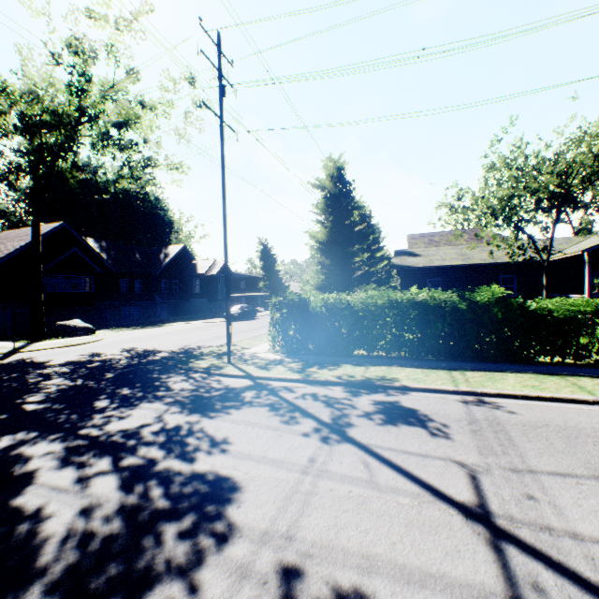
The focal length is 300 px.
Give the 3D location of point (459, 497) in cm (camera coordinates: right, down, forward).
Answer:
(190, 236, 357)

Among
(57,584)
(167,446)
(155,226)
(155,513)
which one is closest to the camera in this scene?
(57,584)

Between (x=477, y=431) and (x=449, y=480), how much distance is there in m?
1.77

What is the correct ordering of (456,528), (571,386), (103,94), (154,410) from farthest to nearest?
(103,94) > (571,386) > (154,410) > (456,528)

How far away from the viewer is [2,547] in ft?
9.89

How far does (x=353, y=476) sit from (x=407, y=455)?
104cm

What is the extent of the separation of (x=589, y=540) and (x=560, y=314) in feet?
28.2

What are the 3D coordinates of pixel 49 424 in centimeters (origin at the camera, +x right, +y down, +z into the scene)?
(-508, 253, 607)

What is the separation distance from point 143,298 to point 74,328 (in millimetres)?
15540

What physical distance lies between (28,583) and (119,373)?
833 centimetres

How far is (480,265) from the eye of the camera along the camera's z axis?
22781 millimetres

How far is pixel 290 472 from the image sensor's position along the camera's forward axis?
13.7ft

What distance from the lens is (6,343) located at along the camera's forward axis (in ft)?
60.7

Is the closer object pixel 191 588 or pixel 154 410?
pixel 191 588

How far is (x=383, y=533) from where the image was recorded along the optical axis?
307 cm

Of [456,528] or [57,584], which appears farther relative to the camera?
[456,528]

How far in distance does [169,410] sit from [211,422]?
1365 mm

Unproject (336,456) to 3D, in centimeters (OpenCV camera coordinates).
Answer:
(56, 239, 457)

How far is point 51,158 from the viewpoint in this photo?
19062 millimetres

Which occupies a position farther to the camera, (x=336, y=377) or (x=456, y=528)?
(x=336, y=377)

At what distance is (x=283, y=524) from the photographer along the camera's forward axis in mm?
3221

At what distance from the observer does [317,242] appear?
18.8m

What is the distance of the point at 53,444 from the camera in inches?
206
